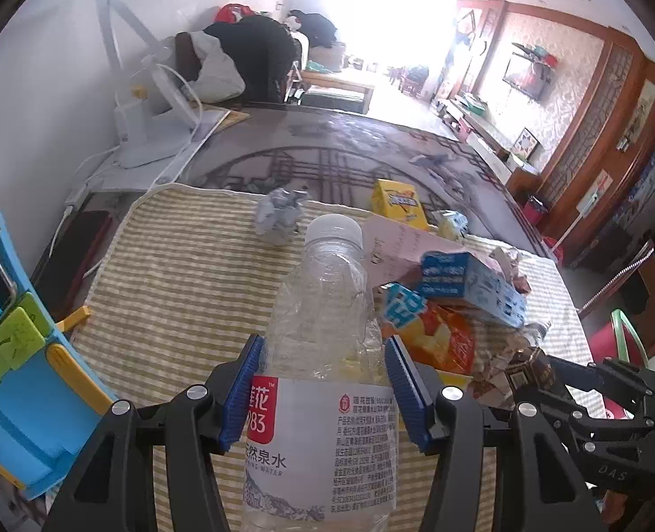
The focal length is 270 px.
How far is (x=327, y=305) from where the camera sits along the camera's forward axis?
11.1cm

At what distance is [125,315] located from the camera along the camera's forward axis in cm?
21.4

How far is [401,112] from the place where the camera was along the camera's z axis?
10.125 ft

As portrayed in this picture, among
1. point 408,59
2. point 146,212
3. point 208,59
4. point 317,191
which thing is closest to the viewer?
point 146,212

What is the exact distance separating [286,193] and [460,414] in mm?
251

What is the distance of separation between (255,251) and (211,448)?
245 millimetres

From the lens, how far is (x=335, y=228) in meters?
0.146

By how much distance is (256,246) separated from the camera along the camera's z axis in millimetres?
296

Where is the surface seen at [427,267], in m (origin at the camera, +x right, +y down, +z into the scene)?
(0.083, 0.001, 0.214)

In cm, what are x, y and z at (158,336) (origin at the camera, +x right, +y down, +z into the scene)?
(-15.7, 6.5, 21.0)

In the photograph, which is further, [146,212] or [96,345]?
[146,212]

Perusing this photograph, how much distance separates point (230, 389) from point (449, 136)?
3.704m

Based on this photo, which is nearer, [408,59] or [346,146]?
[346,146]

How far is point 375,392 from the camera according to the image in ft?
0.293

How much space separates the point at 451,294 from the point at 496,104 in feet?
12.575

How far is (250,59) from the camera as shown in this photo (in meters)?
0.583

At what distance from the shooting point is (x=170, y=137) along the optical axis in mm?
382

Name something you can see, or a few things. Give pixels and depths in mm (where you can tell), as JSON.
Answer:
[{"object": "checked mat", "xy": [184, 277], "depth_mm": 253}, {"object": "clear empty water bottle", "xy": [321, 400]}]
